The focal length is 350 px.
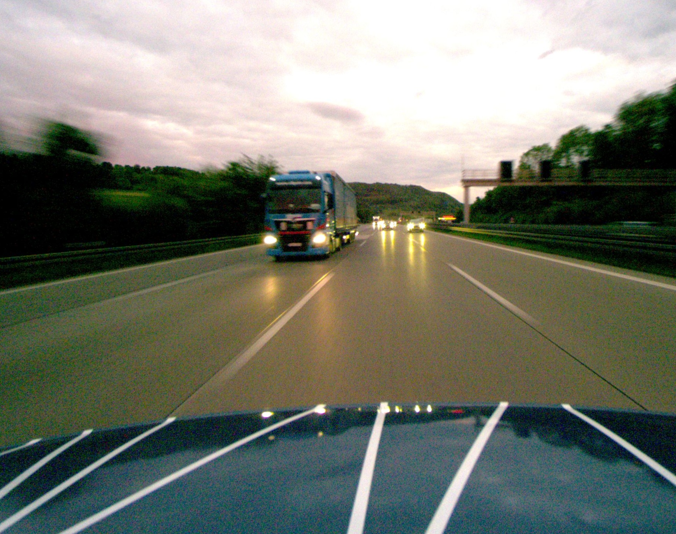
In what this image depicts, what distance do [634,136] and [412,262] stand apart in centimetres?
5619

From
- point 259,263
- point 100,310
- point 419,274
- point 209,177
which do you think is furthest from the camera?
point 209,177

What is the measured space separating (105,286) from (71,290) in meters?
0.74

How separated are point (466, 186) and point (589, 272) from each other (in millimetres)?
28552

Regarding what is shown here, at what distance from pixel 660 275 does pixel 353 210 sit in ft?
64.7

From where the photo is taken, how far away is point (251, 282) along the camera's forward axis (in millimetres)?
10580

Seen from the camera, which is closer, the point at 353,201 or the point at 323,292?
the point at 323,292

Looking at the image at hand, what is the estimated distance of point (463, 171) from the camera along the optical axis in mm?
36288

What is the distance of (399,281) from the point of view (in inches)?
376

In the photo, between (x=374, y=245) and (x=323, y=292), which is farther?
(x=374, y=245)

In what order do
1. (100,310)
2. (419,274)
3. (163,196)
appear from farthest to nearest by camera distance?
(163,196), (419,274), (100,310)

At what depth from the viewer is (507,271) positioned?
10.4 metres

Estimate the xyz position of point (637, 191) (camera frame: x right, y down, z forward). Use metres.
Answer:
(40.32, -9.87, 41.95)

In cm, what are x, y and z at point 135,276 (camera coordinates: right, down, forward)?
(-664, 22, 1298)

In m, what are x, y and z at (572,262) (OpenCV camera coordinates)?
(8.14, -0.12, 11.34)

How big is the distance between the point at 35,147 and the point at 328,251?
42.0 ft

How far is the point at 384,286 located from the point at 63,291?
27.8 ft

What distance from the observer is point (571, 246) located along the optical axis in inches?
503

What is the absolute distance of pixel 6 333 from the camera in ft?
21.9

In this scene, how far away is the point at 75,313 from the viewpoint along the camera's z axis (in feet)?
25.8

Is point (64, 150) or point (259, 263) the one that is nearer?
point (259, 263)

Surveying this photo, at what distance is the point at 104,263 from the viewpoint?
566 inches

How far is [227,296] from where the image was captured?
8760 mm
